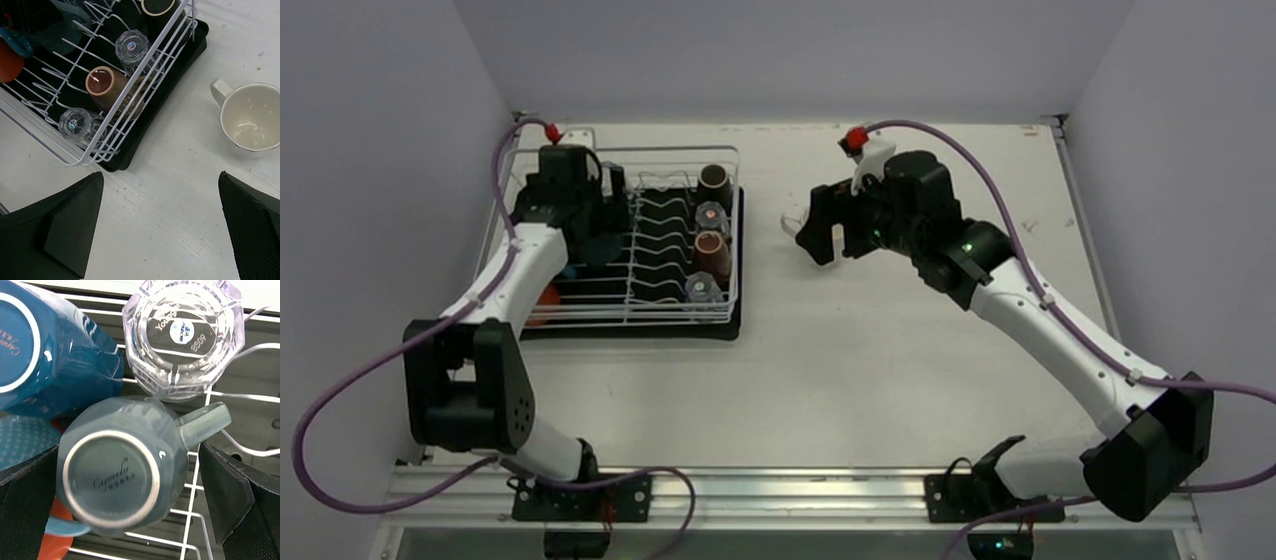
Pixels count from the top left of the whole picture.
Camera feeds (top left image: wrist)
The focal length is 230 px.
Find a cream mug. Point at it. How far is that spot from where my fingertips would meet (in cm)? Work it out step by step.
Where the fingertips would meet: pixel (159, 171), depth ≈ 14.9 cm
Cream mug: pixel (255, 119), depth ≈ 33.8 cm
Forward = object depth - fingertip depth = 33.8 - 14.9 = 18.9 cm
Right of the fingertips ≈ 14.1 cm
Down from the fingertips ≈ -5.3 cm
Total distance = √(forward² + right² + down²) = √(18.9² + 14.1² + (-5.3)²) = 24.2 cm
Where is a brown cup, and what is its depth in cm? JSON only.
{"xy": [105, 84], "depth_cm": 29.1}
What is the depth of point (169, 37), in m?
0.330
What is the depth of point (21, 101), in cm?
44.9
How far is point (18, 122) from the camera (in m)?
0.502
